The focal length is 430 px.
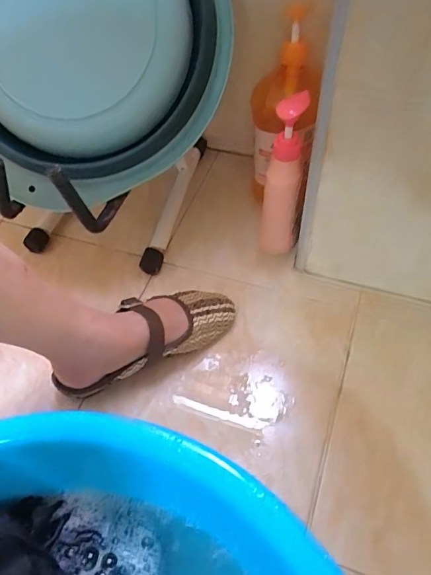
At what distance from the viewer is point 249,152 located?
796 millimetres

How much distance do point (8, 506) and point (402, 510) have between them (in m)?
0.39

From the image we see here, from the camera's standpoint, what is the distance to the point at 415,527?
17.40 inches

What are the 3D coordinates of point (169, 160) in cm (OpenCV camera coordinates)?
(-5.9, -16.2, 55.4)

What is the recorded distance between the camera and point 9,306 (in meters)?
0.37

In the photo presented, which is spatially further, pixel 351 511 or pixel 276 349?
pixel 276 349

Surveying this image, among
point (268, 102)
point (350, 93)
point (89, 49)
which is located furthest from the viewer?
point (89, 49)

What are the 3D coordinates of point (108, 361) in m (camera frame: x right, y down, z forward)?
(-0.126, 0.087, 0.507)

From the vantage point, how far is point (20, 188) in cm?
58.2

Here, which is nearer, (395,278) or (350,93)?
(350,93)

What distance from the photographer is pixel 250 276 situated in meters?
0.65

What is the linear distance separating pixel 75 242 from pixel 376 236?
18.04 inches

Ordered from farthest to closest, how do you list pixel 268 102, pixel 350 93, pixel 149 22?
pixel 268 102, pixel 149 22, pixel 350 93

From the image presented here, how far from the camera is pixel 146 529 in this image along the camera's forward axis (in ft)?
1.30

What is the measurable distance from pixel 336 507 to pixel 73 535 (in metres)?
0.27

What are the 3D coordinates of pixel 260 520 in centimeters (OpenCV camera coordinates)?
(3.2, 16.3, 30.3)

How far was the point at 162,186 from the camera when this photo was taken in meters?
0.77

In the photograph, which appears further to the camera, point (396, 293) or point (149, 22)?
point (396, 293)

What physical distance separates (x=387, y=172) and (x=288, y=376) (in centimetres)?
26.9

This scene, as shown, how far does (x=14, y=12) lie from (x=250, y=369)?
0.66 meters

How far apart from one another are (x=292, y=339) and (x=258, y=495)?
0.925 feet

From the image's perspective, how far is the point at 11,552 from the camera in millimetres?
363

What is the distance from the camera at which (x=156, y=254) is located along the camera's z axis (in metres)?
0.64
